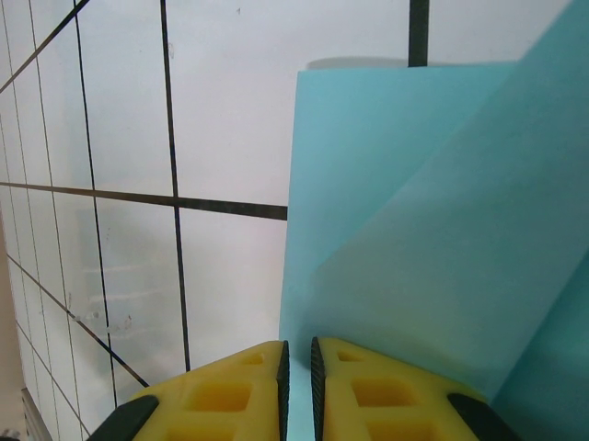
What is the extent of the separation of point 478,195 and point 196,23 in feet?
0.34

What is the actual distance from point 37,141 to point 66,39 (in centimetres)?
12.2

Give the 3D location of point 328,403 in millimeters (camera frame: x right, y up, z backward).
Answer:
(6, -31, -63)

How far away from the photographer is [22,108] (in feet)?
1.06

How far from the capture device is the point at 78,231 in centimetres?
24.5

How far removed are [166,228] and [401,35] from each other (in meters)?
0.12

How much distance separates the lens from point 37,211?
1.092ft

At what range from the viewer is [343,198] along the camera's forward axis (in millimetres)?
85

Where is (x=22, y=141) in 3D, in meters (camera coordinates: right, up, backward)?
(-0.258, 0.078, -0.341)

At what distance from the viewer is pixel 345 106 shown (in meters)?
0.08

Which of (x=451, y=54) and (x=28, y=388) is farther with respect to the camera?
(x=28, y=388)

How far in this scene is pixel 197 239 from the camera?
136mm

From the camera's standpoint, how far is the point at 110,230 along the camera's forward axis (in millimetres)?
200

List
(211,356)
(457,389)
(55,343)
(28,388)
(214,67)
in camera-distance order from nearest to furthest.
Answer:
(457,389)
(214,67)
(211,356)
(55,343)
(28,388)

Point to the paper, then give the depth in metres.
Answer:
(414, 230), 0.073 metres

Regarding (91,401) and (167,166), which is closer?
(167,166)

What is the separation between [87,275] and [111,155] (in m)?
0.10

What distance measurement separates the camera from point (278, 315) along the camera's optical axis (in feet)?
0.35
